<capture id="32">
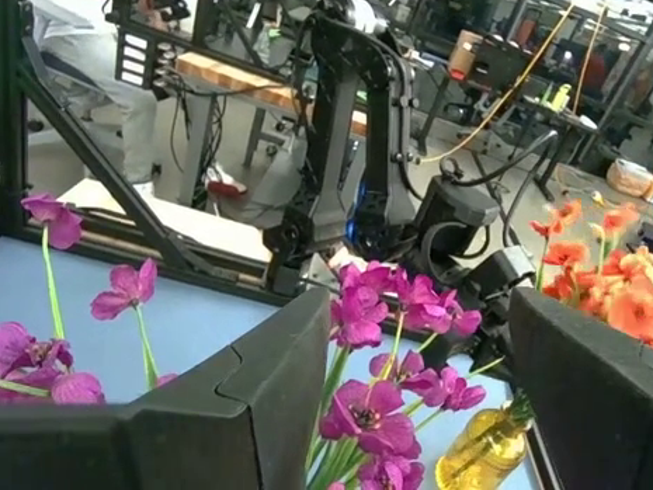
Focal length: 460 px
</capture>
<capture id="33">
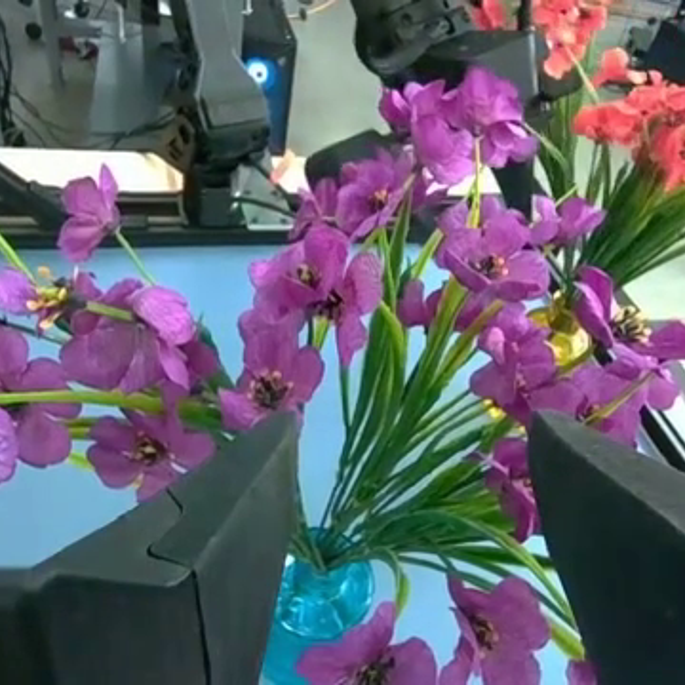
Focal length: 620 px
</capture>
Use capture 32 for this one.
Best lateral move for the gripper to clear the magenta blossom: right.
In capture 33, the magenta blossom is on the right.
